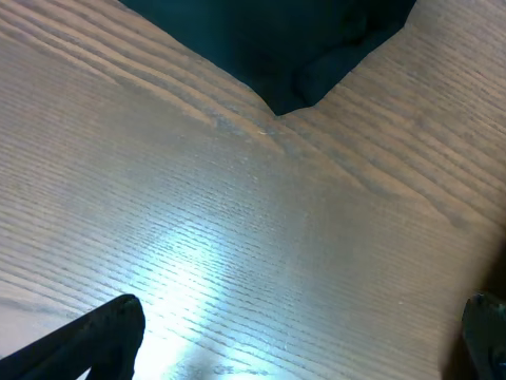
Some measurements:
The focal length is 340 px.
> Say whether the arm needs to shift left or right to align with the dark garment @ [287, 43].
left
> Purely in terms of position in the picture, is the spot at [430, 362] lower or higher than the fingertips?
lower
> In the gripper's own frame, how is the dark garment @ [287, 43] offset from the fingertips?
0.5 inches to the left, 2.3 inches up and 7.1 inches forward
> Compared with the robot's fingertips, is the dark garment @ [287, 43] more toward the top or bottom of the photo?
top
